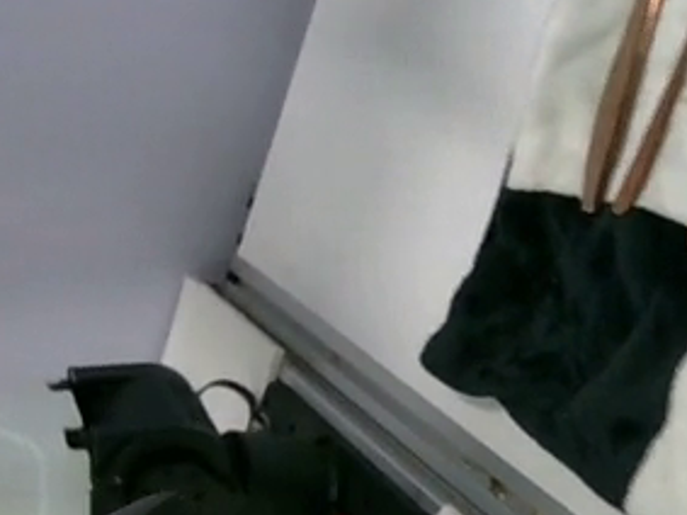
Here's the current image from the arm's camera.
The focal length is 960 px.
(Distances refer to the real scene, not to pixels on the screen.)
### Let me check the distance from pixel column 304, row 93 to pixel column 537, row 426.
roughly 35.4cm

### I'd like to know which is nearer the camera: pixel column 663, row 494 or pixel column 537, row 426.
pixel column 663, row 494

### camera to pixel column 554, row 399 distance pls
roughly 38.6cm

### How far into the scene is pixel column 627, row 358, counting from the camera?
roughly 35.5cm

### Who is nearer to the camera, pixel column 263, row 76 or pixel column 588, row 103?
pixel column 588, row 103

### Is pixel column 304, row 93 nearer than 150cm to the camera or not?
yes

### How far from pixel column 663, row 494 is pixel column 263, row 76?
roughly 51.6cm

### Now find how far pixel column 554, row 399 is from pixel column 588, row 103.
roughly 12.8cm

